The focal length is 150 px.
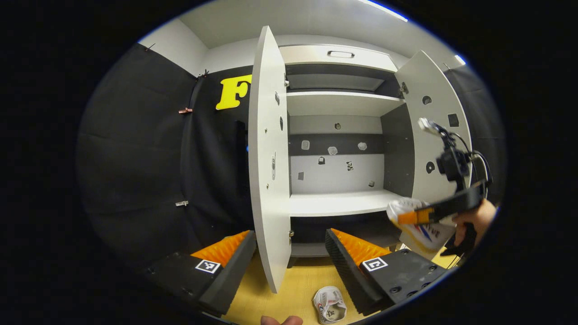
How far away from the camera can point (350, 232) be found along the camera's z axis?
1.784ft

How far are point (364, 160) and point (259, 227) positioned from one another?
0.644 meters

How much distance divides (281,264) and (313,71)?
2.573ft

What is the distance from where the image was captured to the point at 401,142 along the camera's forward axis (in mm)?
464

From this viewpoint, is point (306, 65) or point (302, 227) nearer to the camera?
point (306, 65)

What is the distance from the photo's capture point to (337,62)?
1.366 feet

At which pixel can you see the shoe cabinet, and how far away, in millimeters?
(336, 203), 503 millimeters

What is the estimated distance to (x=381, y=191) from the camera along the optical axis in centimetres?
59.6

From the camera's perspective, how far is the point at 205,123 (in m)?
0.860

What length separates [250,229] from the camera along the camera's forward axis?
0.874 meters

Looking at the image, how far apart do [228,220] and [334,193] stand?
716 millimetres

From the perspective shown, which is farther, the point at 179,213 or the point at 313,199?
the point at 179,213

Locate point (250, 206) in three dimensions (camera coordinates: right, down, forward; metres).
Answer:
(-0.243, 0.314, 0.877)

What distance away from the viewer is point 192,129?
33.33 inches

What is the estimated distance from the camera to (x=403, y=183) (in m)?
0.452

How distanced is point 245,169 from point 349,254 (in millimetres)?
855

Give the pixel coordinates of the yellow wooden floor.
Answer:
(289, 288)

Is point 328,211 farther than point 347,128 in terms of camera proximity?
No

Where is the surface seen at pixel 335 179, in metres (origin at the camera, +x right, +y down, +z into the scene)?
(0.234, 0.091, 0.691)
